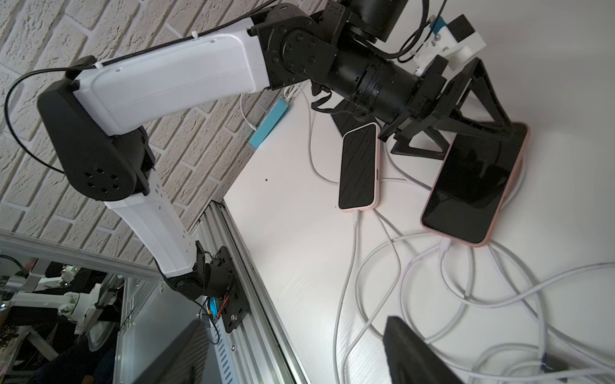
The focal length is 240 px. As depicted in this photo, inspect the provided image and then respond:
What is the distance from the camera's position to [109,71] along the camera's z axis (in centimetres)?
22.5

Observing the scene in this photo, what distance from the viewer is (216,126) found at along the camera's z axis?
0.699 meters

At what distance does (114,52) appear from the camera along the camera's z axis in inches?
21.07

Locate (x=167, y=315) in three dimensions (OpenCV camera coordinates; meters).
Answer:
(-0.411, 0.338, 0.688)

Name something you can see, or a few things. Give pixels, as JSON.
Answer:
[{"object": "white charging cable", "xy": [445, 246]}]

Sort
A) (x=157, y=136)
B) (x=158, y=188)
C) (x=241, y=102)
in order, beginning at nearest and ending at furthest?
(x=158, y=188)
(x=157, y=136)
(x=241, y=102)

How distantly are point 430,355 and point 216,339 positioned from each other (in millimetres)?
560

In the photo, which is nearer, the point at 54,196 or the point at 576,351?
the point at 576,351

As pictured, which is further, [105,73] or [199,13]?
[199,13]

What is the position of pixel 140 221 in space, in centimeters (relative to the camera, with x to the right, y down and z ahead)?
(-24.6, 4.1, 34.6)

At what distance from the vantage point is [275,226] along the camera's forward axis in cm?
54.5

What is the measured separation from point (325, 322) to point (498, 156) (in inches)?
12.41

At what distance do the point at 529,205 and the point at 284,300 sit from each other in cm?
37.5

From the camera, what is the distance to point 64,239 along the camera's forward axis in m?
0.629

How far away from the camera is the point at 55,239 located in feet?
2.027

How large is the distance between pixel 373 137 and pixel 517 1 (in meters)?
0.281

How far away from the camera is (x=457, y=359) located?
10.34 inches

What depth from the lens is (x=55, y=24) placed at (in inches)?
18.64
